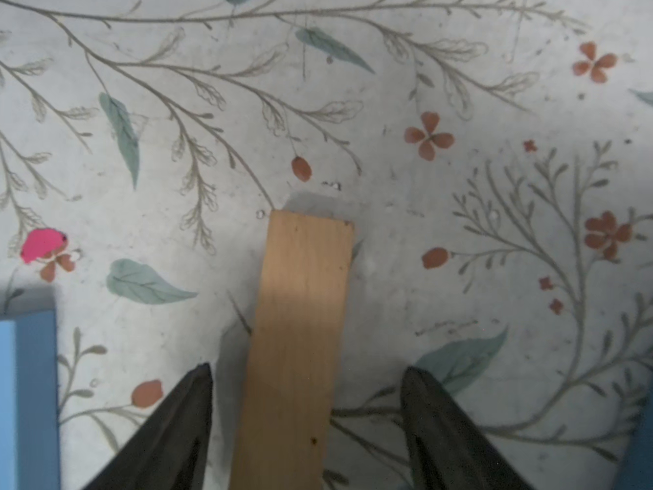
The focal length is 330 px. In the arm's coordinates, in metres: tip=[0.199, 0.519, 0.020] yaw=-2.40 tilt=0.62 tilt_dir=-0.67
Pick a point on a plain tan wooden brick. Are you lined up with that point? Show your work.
Plain tan wooden brick: pixel (297, 309)
Spot straight below the gripper: (313, 388)
Gap right in the picture ≈ -0.003 m
Gap up in the picture ≈ 0.022 m
Picture right, in the arm's axes = (cos(yaw), sin(yaw)) = (cos(-2.40), sin(-2.40)) = (-0.737, -0.675)
Picture up, in the arm's axes = (-sin(yaw), cos(yaw)) = (0.675, -0.737)
Move = gap right * picture right + gap up * picture up = -0.003 * (-0.737, -0.675) + 0.022 * (0.675, -0.737) = (0.017, -0.014) m
New position = tip + move = (0.199, 0.519) + (0.017, -0.014) = (0.216, 0.505) m
Distance to move = sqrt(0.017^2 + (-0.014)^2) = 0.022 m
Lined up (within 0.02 m)? 0.022 >= 0.02, so no
